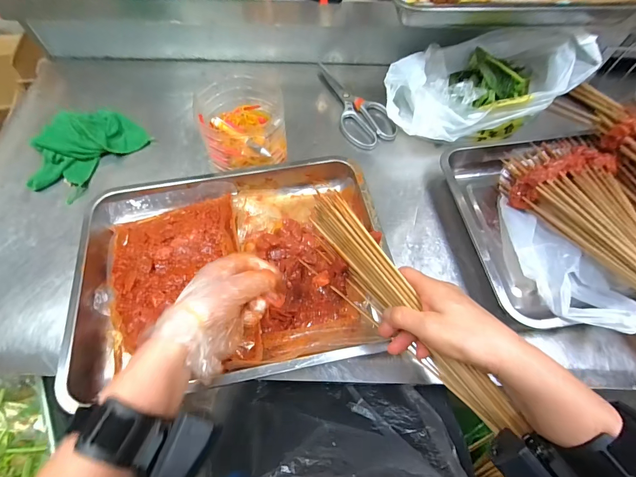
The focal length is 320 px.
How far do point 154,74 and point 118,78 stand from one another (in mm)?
72

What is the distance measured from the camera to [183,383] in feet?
0.877

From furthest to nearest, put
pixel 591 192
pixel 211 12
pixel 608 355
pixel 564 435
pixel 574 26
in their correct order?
pixel 211 12 > pixel 574 26 > pixel 591 192 > pixel 608 355 > pixel 564 435

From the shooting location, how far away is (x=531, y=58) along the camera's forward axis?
604mm

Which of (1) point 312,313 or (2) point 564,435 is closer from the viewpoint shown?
(2) point 564,435

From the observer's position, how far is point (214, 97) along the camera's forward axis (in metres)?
0.509

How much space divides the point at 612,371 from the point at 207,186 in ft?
1.953

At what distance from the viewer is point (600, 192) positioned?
0.456 metres

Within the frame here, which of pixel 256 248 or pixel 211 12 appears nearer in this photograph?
pixel 256 248

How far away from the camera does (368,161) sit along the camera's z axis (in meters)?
0.658

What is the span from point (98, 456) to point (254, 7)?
0.738 metres

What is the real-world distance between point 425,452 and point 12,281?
58.0 cm

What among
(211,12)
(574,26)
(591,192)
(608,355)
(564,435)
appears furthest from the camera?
(211,12)

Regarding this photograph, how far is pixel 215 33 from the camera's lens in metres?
0.649

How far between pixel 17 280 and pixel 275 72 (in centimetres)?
57.9

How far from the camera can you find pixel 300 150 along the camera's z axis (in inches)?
29.40

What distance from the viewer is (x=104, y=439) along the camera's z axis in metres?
0.217

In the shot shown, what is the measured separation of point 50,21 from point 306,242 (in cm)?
69.8

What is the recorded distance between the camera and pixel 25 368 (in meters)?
0.404

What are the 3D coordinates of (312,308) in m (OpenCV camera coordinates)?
(-0.008, 0.092, 0.421)

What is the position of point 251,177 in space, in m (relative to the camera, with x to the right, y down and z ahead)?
(-0.103, -0.094, 0.490)

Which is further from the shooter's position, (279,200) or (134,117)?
(134,117)

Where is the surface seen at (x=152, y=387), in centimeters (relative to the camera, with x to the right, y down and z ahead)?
(-12.6, 11.3, 24.2)
